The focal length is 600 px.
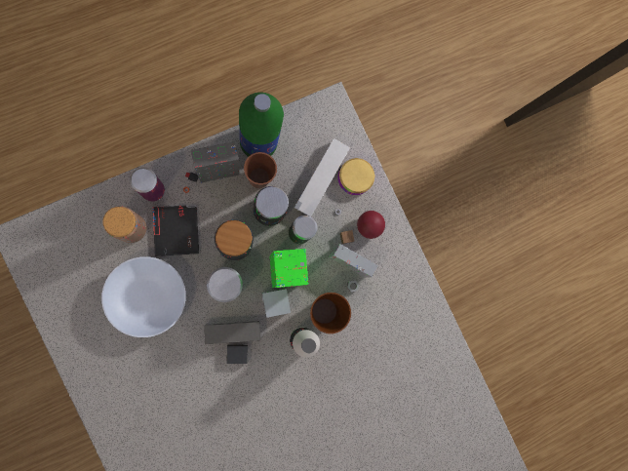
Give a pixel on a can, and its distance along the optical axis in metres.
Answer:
[224,285], 1.289 metres

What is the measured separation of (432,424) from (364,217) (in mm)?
521

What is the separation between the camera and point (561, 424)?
240.9 cm

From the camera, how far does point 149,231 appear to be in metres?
1.389

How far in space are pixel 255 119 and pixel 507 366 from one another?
170.5 cm

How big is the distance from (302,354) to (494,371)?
54.32 inches

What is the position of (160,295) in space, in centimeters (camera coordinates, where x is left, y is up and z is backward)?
(34.2, -13.5, -137.6)

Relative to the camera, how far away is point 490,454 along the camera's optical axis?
4.701 feet

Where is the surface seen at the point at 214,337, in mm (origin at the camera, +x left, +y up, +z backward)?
(220, -226, -1349)

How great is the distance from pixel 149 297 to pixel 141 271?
0.201 ft

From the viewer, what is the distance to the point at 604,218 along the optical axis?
2.509 meters

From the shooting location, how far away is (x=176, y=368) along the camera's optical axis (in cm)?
137.0

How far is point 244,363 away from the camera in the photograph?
1366mm

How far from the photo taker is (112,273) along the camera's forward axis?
1.326 meters

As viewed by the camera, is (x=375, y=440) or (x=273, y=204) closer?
(x=273, y=204)

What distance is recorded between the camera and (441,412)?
1428 mm

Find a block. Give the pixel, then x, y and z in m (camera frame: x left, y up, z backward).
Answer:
(232, 333), at (0.180, -0.216, -1.354)

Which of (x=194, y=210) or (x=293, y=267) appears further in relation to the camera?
(x=194, y=210)

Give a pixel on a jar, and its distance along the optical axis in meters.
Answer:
[124, 224], 1.247 meters

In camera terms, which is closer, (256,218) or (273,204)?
(273,204)
